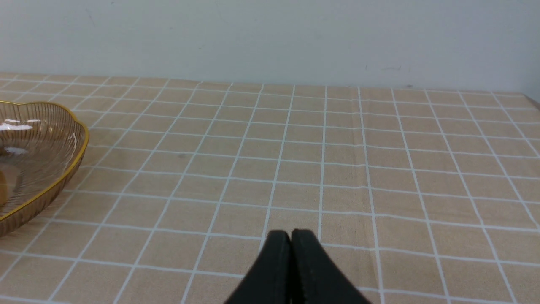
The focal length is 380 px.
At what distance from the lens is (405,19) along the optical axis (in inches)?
21.49

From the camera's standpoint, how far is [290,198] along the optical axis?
1.249 ft

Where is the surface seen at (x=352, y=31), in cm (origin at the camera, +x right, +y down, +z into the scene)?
(10.9, -18.8, 56.3)

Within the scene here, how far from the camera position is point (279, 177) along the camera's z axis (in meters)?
0.409

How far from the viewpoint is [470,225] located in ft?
1.170

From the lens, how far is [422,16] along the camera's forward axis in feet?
1.779

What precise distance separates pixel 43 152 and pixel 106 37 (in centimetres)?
24.8

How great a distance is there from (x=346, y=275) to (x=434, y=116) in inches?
12.46

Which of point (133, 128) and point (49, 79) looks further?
point (49, 79)

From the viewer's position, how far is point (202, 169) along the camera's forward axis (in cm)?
42.0

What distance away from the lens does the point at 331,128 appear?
1.640ft

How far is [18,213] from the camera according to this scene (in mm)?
323

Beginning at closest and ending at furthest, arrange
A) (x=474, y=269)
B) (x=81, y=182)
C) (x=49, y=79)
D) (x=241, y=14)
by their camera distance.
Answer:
(x=474, y=269)
(x=81, y=182)
(x=241, y=14)
(x=49, y=79)

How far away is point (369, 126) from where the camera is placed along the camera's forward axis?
0.506 metres

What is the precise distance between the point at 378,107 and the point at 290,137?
0.158m

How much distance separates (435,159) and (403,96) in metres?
0.168

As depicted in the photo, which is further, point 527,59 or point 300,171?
point 527,59

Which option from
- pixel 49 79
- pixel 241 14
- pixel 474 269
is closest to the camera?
pixel 474 269

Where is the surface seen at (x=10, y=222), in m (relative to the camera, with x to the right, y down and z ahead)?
(-0.226, 0.053, 0.324)

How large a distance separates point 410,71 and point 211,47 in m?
0.309

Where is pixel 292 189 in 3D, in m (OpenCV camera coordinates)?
(0.015, 0.032, 0.392)

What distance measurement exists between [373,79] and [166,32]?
0.330 metres
